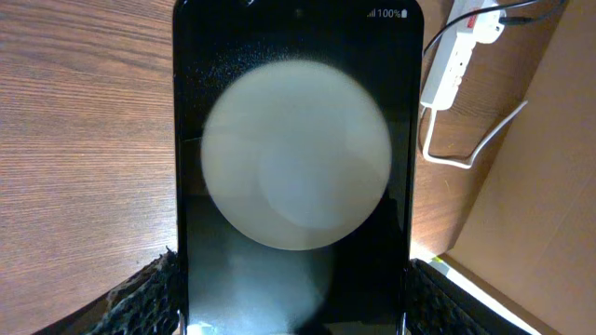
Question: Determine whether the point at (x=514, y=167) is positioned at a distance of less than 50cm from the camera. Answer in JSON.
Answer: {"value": false}

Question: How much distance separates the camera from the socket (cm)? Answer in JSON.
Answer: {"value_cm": 43.7}

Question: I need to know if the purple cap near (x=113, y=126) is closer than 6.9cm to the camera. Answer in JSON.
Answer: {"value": null}

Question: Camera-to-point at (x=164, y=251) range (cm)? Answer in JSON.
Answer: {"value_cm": 31.3}

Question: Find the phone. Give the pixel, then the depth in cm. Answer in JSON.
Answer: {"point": [298, 167], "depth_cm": 9.0}

